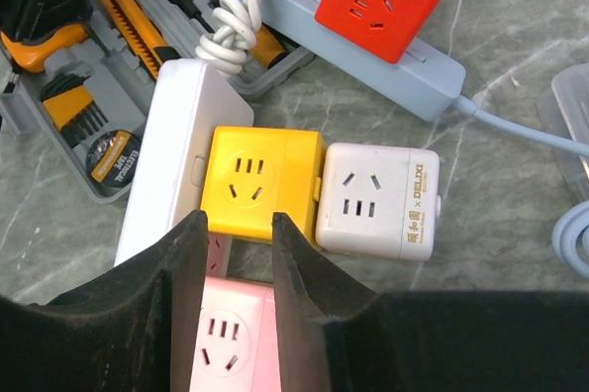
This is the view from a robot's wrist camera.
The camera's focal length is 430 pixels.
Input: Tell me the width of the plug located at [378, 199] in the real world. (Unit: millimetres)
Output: about 58 millimeters
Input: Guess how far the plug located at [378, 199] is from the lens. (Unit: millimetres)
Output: about 216 millimeters
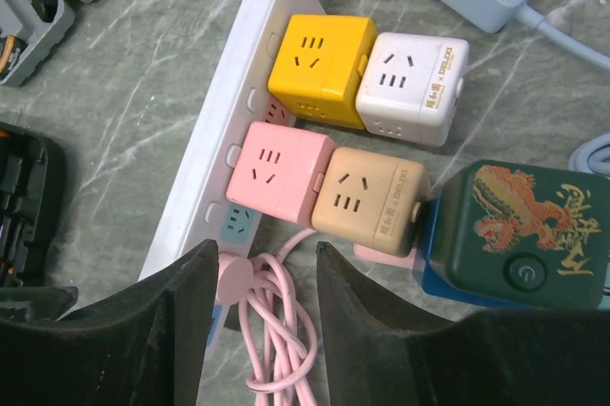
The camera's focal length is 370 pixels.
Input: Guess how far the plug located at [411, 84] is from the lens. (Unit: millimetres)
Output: about 226 millimeters
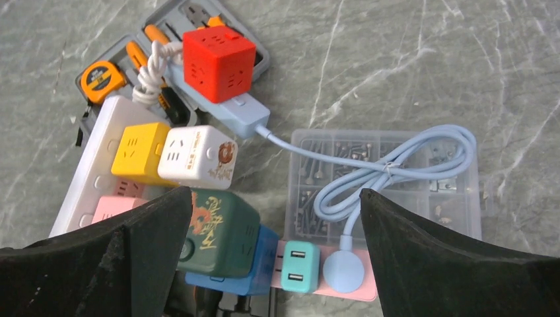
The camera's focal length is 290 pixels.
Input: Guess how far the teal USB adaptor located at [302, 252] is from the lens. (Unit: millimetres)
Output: about 240 millimeters
